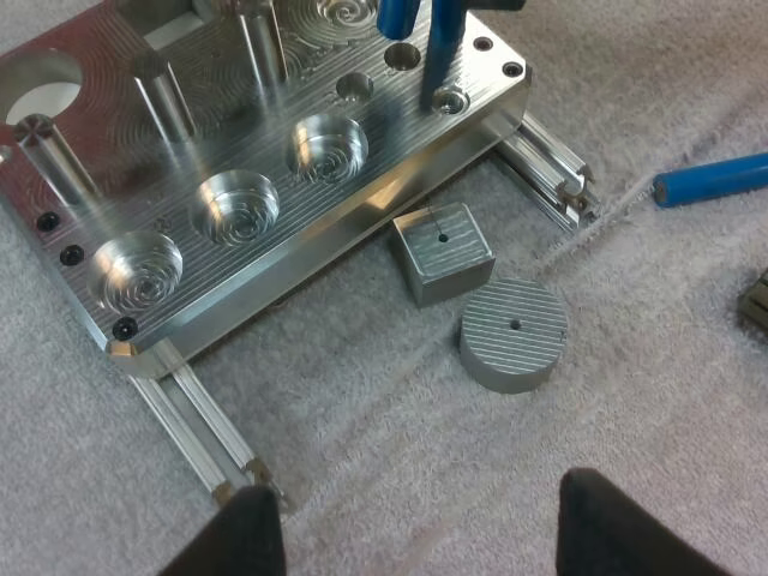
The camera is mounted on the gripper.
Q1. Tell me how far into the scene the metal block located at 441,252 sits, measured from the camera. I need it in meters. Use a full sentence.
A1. Looking through the camera, the metal block located at 441,252 is about 0.358 meters away.

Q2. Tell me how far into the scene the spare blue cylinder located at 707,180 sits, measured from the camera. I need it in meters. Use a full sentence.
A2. Looking through the camera, the spare blue cylinder located at 707,180 is about 0.394 meters away.

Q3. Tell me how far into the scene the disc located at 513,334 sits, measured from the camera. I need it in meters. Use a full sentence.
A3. Looking through the camera, the disc located at 513,334 is about 0.340 meters away.

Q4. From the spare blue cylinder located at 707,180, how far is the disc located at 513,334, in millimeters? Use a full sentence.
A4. distance from the spare blue cylinder located at 707,180 to the disc located at 513,334 is roughly 147 millimeters

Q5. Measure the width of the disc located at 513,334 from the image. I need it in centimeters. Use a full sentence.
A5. To fit around the disc located at 513,334, the fingers should spread 4.9 centimeters.

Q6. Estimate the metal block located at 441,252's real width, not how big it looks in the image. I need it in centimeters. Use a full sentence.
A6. Side to side, the width of the metal block located at 441,252 is about 4.3 centimeters.

